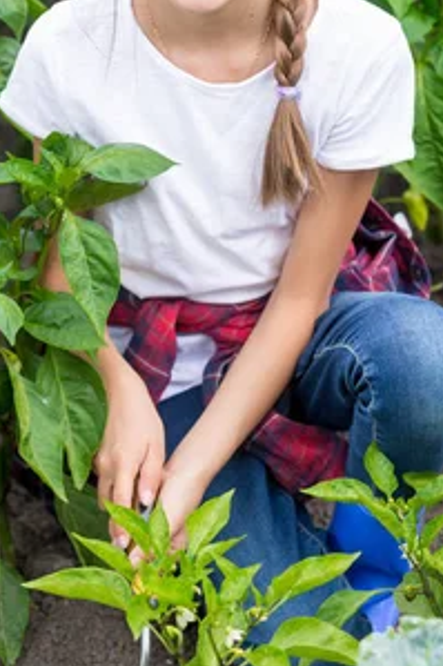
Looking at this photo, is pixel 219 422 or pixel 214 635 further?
pixel 219 422

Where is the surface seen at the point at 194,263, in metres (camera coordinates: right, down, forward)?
(-0.04, -0.09, 2.60)

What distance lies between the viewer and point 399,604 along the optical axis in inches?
90.5

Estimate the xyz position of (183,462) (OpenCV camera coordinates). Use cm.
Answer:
(-5, 16, 249)

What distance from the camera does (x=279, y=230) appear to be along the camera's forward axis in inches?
103

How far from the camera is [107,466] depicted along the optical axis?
8.20 ft

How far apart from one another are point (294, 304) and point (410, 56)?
353mm

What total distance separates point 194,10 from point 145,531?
67cm

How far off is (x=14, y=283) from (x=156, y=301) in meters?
0.26

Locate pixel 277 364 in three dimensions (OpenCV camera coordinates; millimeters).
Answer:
(72, 40, 2549)

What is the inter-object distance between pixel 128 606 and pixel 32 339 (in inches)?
21.7

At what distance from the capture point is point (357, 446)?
2.54m

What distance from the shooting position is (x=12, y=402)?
2522mm

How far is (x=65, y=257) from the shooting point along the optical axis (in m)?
2.29

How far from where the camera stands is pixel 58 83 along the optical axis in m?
2.52

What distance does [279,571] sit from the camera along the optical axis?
260 cm

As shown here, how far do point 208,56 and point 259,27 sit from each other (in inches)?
3.0

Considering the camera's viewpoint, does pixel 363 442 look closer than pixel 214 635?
No

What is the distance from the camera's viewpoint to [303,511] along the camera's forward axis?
9.02 feet

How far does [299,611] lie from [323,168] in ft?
1.90
